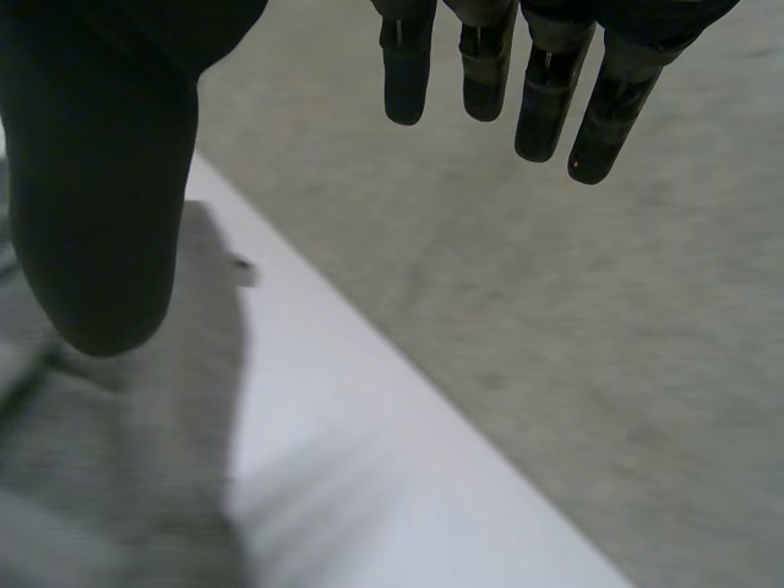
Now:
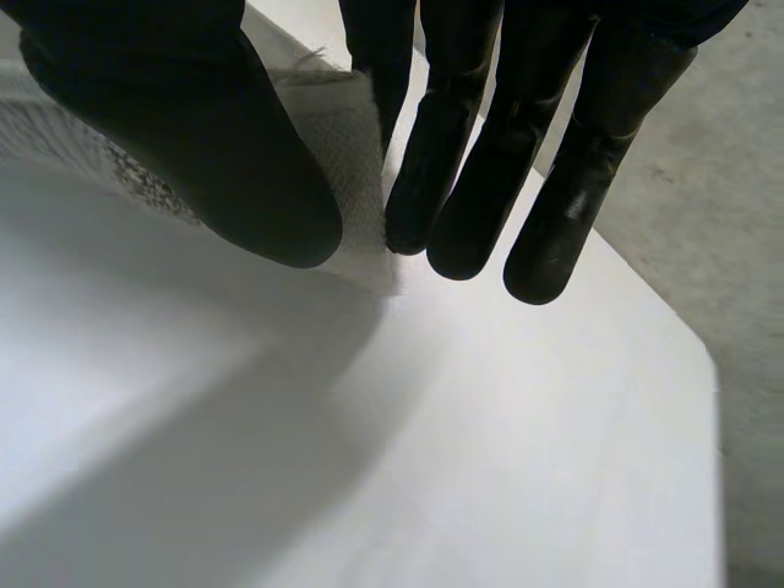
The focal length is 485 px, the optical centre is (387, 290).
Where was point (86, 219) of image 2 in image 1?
out of view
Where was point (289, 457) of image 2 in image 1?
out of view
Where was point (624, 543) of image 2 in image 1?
out of view
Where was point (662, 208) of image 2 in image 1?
[635, 507]
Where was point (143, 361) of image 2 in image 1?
out of view
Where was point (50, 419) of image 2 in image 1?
out of view
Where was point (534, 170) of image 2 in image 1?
[504, 460]
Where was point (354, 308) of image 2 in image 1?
out of view
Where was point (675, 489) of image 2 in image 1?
out of view
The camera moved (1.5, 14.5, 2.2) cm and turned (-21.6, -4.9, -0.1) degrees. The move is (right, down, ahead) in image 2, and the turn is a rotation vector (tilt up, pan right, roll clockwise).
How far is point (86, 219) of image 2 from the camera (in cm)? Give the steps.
Match in image 1: out of view, so can't triangulate
Depth ≈ 23.4 cm
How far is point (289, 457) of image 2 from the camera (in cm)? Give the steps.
Match in image 1: out of view, so can't triangulate
Depth ≈ 23.3 cm
